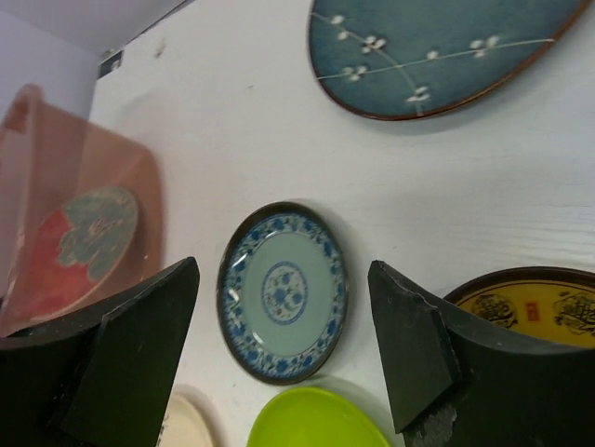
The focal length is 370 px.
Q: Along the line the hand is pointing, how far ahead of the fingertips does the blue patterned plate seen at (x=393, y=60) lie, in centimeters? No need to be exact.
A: 19
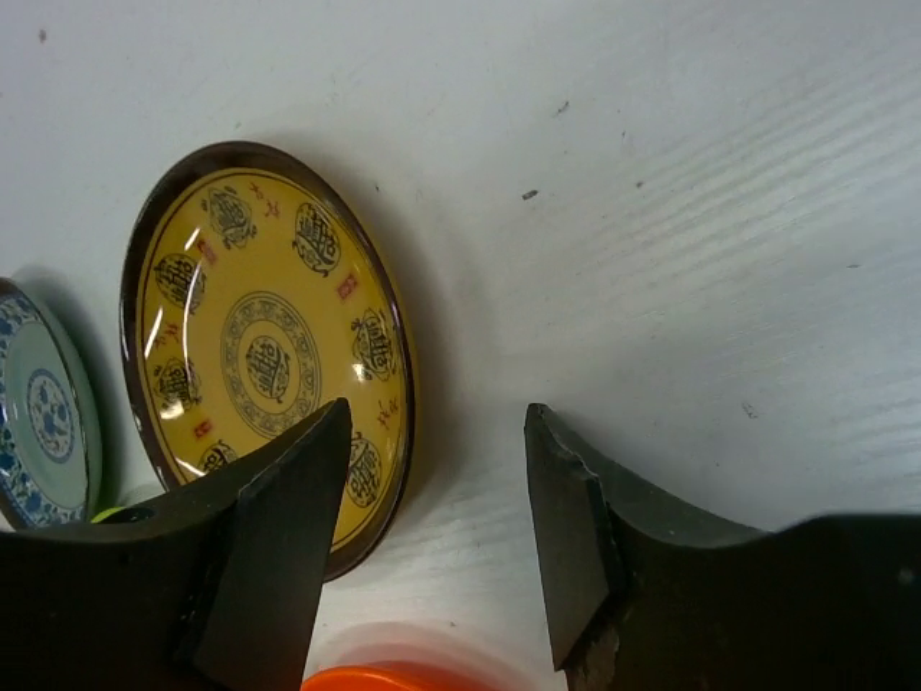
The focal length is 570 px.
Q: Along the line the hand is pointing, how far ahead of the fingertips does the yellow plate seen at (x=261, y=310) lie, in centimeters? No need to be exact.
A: 6
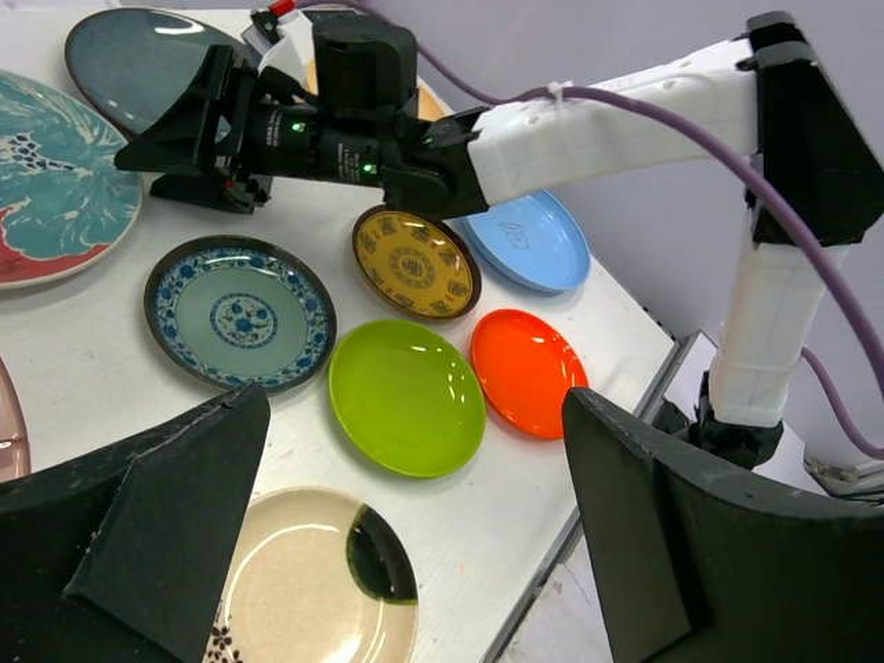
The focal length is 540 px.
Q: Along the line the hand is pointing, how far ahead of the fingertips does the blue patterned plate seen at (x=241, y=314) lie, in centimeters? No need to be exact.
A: 21
